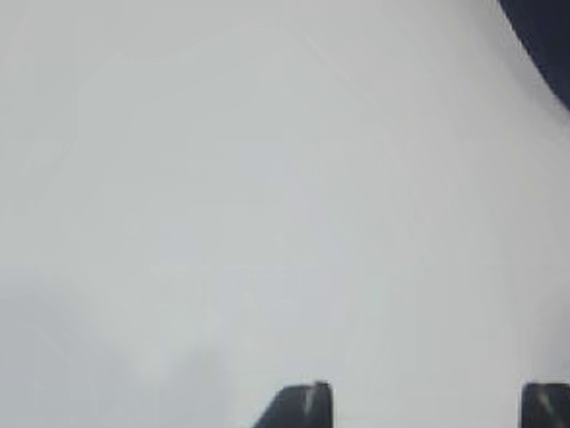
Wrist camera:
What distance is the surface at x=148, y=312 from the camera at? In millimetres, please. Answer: roughly 396 millimetres
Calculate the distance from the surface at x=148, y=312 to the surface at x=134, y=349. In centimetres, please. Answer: roughly 1.6 centimetres
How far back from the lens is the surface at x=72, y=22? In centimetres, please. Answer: roughly 50.6 centimetres
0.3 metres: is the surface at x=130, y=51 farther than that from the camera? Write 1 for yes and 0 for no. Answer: 1
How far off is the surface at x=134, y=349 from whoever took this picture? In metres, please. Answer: roughly 0.388 metres
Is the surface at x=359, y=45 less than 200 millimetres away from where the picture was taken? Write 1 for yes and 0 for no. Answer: 0
